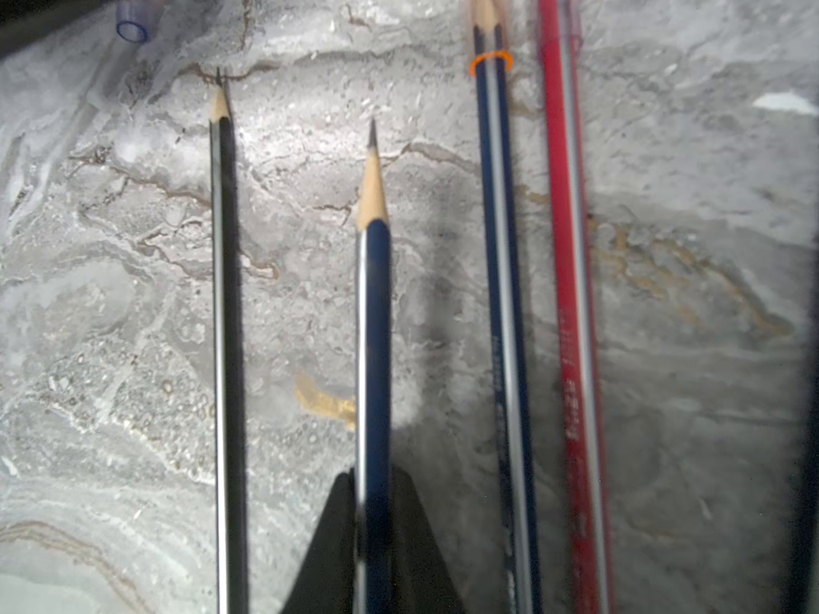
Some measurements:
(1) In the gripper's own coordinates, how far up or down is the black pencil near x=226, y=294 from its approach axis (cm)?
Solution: 2.8 cm up
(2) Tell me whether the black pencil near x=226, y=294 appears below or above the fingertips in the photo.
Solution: above
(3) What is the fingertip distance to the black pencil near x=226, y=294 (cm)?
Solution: 7.1 cm
